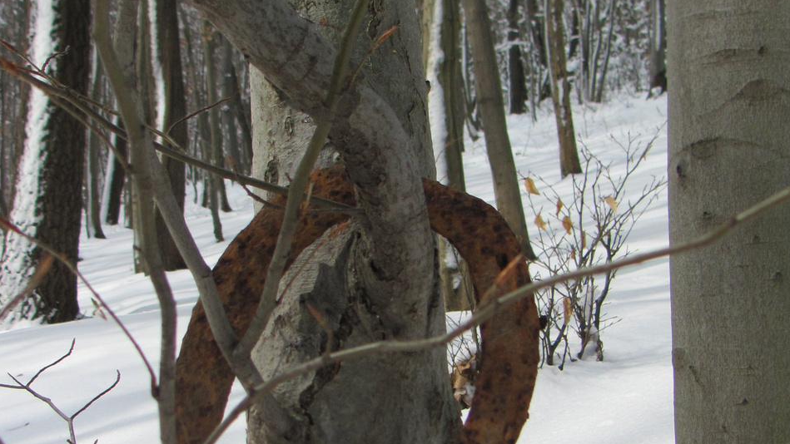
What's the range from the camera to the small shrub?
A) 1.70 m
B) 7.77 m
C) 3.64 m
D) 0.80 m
C
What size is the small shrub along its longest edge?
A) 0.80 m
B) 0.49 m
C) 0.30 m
A
